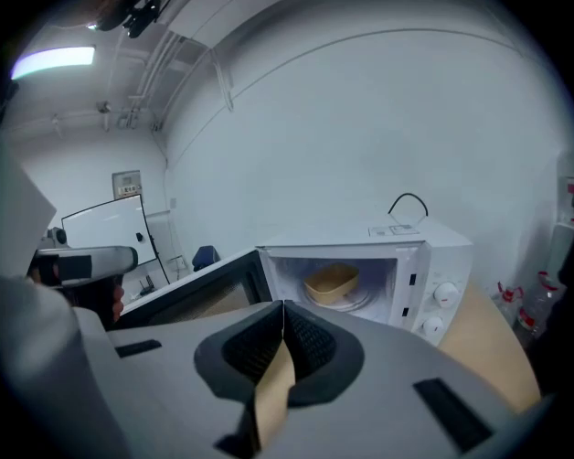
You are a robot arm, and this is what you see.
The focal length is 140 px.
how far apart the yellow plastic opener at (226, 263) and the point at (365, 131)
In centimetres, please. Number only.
not found
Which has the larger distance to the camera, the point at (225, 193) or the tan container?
point at (225, 193)
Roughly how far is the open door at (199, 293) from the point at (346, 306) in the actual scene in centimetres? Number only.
34.9
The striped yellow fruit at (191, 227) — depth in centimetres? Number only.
striped yellow fruit not visible
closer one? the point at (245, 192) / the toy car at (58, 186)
not in frame
